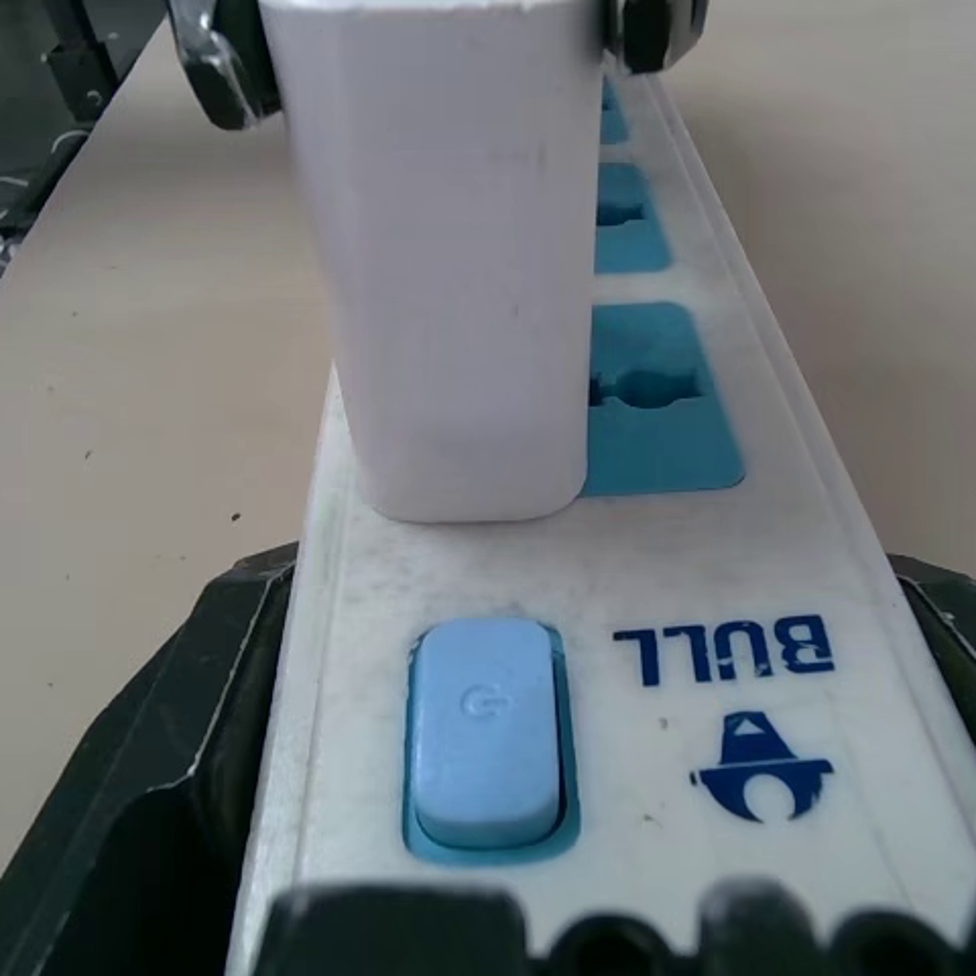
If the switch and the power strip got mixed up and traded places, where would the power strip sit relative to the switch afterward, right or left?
left

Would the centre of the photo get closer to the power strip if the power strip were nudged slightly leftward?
yes

